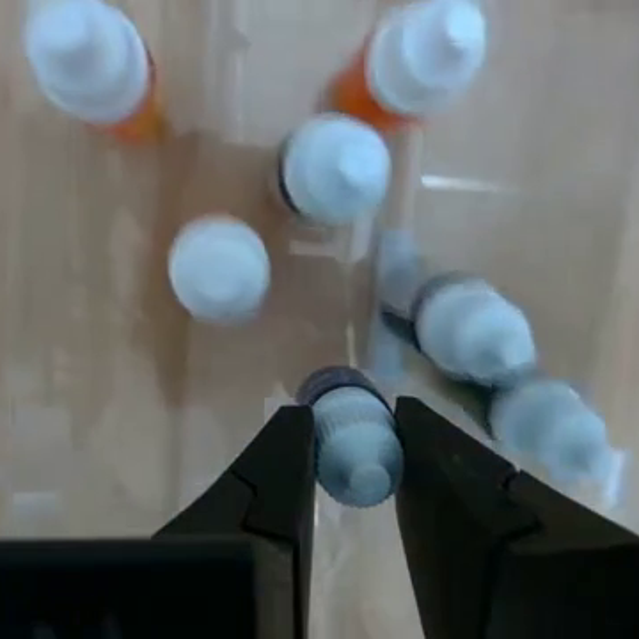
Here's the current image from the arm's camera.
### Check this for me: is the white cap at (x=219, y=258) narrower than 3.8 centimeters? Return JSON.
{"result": true}

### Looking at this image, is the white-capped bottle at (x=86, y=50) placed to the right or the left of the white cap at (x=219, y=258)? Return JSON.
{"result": "left"}

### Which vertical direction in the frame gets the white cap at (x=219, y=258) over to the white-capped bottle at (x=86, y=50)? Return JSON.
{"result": "up"}

